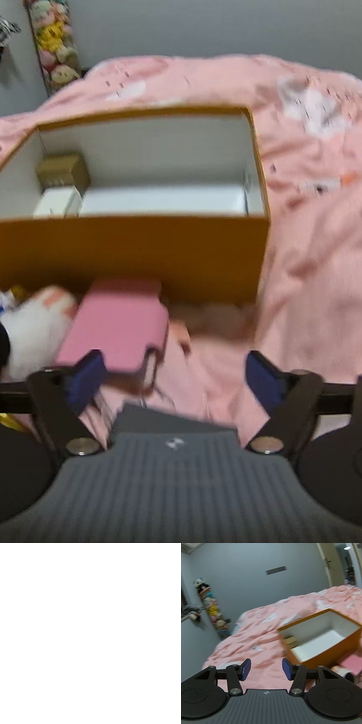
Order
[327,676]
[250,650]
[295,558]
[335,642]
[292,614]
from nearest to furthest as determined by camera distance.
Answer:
[327,676] → [335,642] → [250,650] → [292,614] → [295,558]

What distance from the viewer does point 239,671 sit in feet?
0.326

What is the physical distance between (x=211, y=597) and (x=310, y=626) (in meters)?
1.970

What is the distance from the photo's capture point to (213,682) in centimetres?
6.5

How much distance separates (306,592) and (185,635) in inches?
94.54

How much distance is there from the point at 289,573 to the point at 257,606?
0.997 m

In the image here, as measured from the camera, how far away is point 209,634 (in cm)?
169.9

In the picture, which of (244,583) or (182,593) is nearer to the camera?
(182,593)

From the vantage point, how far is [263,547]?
5.247 ft

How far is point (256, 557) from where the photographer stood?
66.08 inches

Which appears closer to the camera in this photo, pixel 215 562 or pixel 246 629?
pixel 246 629

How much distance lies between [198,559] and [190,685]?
2636mm

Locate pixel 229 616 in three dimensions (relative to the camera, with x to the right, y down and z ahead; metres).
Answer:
(-0.896, -0.383, 2.082)

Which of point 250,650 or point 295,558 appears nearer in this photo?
point 250,650

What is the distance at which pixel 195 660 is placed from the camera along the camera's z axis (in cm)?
111.0

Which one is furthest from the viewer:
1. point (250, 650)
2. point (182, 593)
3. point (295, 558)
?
point (295, 558)

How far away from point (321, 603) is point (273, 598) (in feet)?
4.752

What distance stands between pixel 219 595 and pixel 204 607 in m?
0.396

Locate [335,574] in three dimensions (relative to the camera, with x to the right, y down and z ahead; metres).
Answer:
(1.429, -1.308, 1.688)

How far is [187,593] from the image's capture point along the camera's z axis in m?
1.267

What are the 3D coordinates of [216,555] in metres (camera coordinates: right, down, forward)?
(-1.131, -1.656, 1.481)

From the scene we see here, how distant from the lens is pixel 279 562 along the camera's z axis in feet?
5.826

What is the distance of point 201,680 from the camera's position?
60 millimetres
